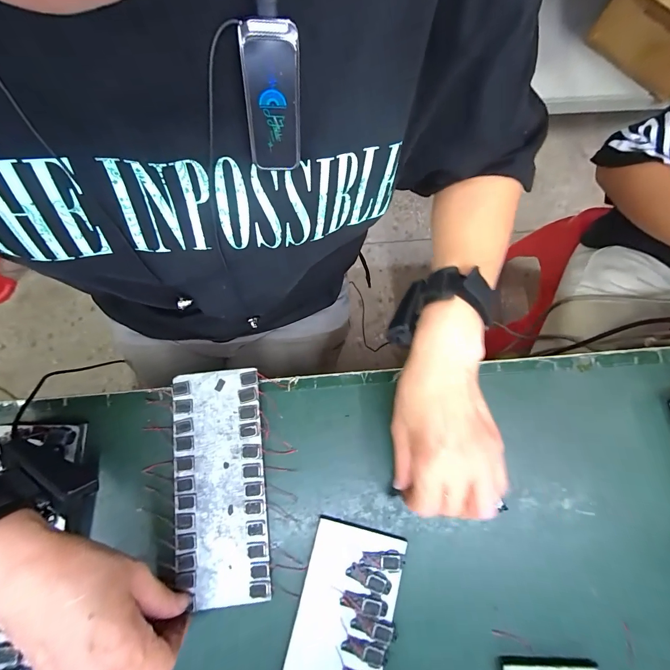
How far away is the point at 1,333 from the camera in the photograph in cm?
102.2

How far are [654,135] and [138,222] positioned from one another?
1.832 ft

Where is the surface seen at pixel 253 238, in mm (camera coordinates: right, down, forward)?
(-57, -67, 233)

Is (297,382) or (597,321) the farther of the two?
(597,321)

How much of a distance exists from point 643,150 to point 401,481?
496mm

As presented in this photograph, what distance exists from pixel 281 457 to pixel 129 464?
140 millimetres

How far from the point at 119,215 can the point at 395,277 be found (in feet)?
3.17

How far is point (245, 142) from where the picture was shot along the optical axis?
0.19 metres

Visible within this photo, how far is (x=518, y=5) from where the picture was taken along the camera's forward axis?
182 millimetres

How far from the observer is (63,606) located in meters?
0.21

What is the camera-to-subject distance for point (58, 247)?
20.3 cm

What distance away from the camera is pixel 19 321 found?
3.497 ft

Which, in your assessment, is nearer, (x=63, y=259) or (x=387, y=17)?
(x=387, y=17)

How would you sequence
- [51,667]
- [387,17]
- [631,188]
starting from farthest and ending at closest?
[631,188]
[51,667]
[387,17]

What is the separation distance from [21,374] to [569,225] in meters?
1.53

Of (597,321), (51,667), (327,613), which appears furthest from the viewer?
(597,321)

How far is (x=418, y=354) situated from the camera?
10.67 inches

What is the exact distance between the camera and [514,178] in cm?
29.5

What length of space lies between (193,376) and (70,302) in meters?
1.01

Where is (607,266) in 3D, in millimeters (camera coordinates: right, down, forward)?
(434, -109, 533)

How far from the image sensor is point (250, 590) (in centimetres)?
28.7

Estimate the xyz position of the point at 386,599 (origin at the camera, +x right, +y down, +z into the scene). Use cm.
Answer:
(4.5, 22.8, 28.8)
